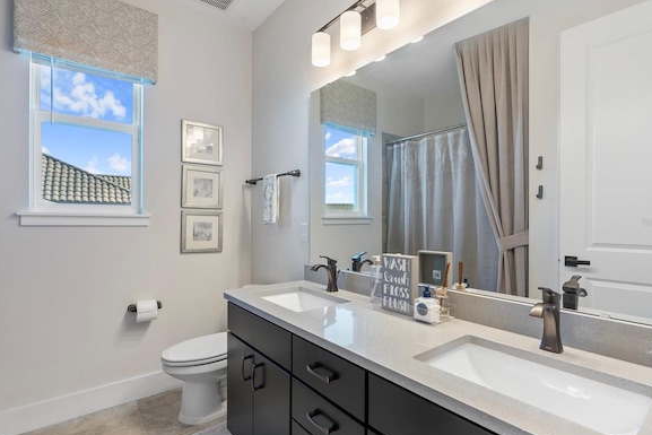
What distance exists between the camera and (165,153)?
7.77 feet

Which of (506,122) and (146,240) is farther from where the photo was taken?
(146,240)

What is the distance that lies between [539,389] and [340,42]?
1.73 meters

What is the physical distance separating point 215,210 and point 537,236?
2.16 m

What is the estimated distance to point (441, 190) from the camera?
56.7 inches

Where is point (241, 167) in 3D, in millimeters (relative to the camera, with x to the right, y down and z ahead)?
(-703, -410, 2722)

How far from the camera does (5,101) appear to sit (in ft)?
6.09

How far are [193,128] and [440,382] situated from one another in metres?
2.38

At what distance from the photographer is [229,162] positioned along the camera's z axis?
2.66 m

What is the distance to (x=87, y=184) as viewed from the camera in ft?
7.05

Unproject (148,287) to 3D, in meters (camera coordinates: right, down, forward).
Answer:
(-1.25, 0.49, 2.30)

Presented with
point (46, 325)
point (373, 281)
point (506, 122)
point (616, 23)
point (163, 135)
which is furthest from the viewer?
point (163, 135)

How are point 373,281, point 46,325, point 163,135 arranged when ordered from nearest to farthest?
point 373,281
point 46,325
point 163,135

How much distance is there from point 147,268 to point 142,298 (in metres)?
0.21

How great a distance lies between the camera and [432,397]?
739 millimetres

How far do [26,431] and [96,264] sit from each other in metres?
1.00

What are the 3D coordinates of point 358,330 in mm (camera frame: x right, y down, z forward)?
(112, 390, 1133)

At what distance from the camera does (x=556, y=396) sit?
0.84 m

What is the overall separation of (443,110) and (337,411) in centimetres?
122

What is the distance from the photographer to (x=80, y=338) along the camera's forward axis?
6.79 ft

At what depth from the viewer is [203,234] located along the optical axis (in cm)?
253

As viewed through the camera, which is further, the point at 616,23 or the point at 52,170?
the point at 52,170

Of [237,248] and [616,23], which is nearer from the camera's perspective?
[616,23]
